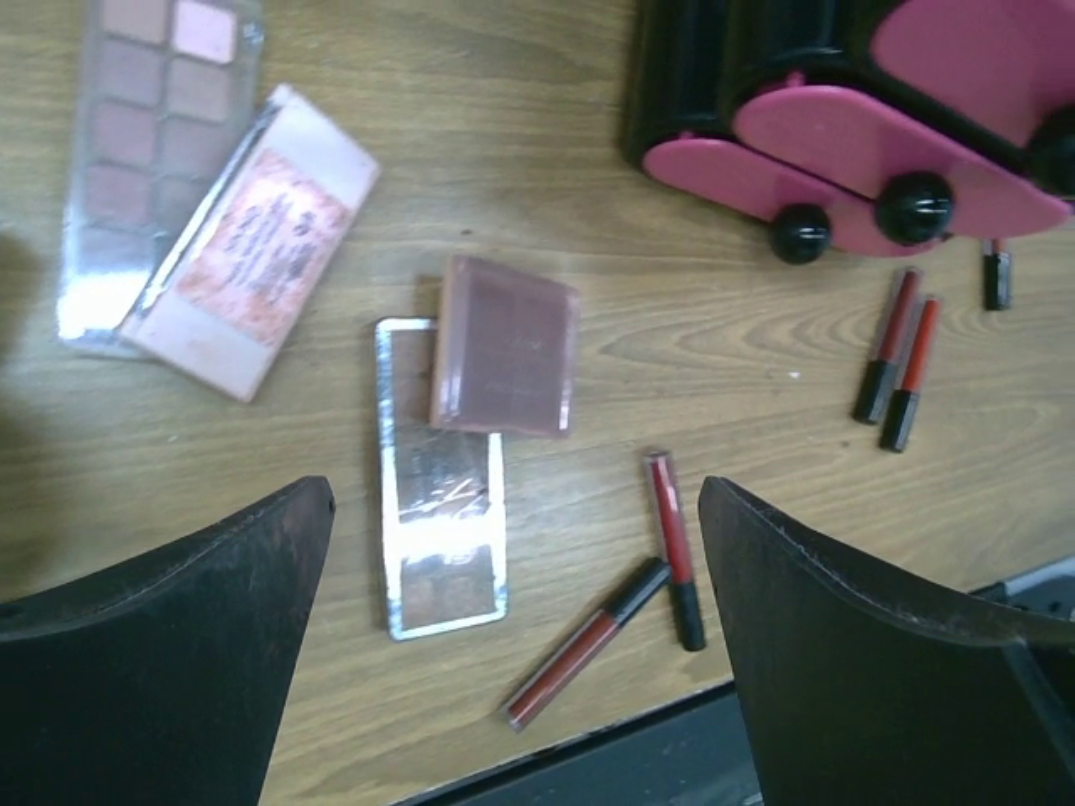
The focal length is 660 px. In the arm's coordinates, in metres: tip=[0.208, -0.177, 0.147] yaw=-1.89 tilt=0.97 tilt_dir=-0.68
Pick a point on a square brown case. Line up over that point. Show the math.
Square brown case: at (509, 319)
Going straight down, the gripper lands at: (382, 460)
Offset right in the picture ≈ 0.049 m
Offset up in the picture ≈ 0.057 m
Picture right, in the arm's axes = (cos(yaw), sin(yaw)) = (cos(-1.89), sin(-1.89)) = (-0.314, -0.949)
Picture up, in the arm's axes = (-sin(yaw), cos(yaw)) = (0.949, -0.314)
Move = offset right · picture right + offset up · picture up = 0.049 · (-0.314, -0.949) + 0.057 · (0.949, -0.314) = (0.039, -0.064) m
New position = tip + move = (0.208, -0.177) + (0.039, -0.064) = (0.247, -0.241) m
Distance to move = √(0.039² + (-0.064)²) = 0.075 m
Lined up already (within 0.02 m)? 0.075 ≥ 0.02, so no
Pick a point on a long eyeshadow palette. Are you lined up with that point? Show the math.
Long eyeshadow palette: at (170, 66)
Going straight down, the gripper lands at: (382, 460)
Offset right in the picture ≈ -0.074 m
Offset up in the picture ≈ 0.139 m
Picture right, in the arm's axes = (cos(yaw), sin(yaw)) = (cos(-1.89), sin(-1.89)) = (-0.314, -0.949)
Picture up, in the arm's axes = (-sin(yaw), cos(yaw)) = (0.949, -0.314)
Move = offset right · picture right + offset up · picture up = -0.074 · (-0.314, -0.949) + 0.139 · (0.949, -0.314) = (0.155, 0.027) m
New position = tip + move = (0.208, -0.177) + (0.155, 0.027) = (0.363, -0.150) m
Distance to move = √(0.155² + 0.027²) = 0.157 m
Lined up (within 0.02 m)? 0.157 ≥ 0.02, so no
